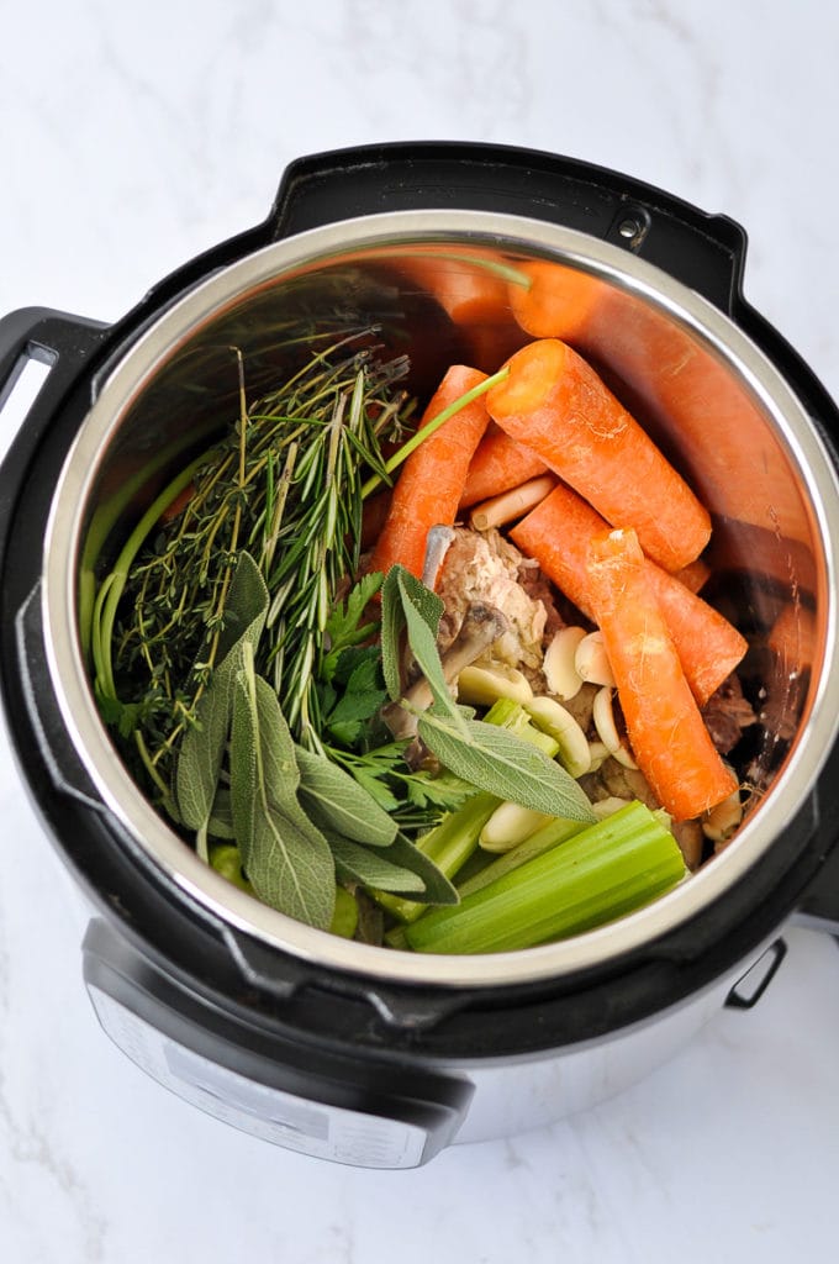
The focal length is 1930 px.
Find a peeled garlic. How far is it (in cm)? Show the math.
Position in the image: (610, 728)
Endpoints: (596, 691), (626, 768)
Span in pixels = √((626 − 596)² + (768 − 691)²) = 83 px
Real span ≈ 2.5 cm
Depth = focal length × real span / span in pixels = 1930 × 2.5 / 83 = 58.1 cm
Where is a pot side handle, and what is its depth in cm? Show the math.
Position in the image: (517, 195)
Endpoints: (290, 164), (744, 241)
Span in pixels = √((744 − 290)² + (241 − 164)²) = 460 px
Real span ≈ 13.3 cm
Depth = focal length × real span / span in pixels = 1930 × 13.3 / 460 = 55.8 cm
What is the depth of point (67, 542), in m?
0.50
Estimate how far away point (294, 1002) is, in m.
0.47
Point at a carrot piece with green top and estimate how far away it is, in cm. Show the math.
Position in the image: (653, 681)
Endpoints: (603, 537), (698, 815)
Span in pixels = √((698 − 603)² + (815 − 537)²) = 294 px
Real span ≈ 8.9 cm
Depth = focal length × real span / span in pixels = 1930 × 8.9 / 294 = 58.4 cm
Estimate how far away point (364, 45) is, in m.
0.71
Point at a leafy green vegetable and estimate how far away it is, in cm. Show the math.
Position in the image: (217, 704)
Endpoints: (200, 853), (253, 561)
Span in pixels = √((253 − 200)² + (853 − 561)²) = 297 px
Real span ≈ 8.0 cm
Depth = focal length × real span / span in pixels = 1930 × 8.0 / 297 = 52.0 cm
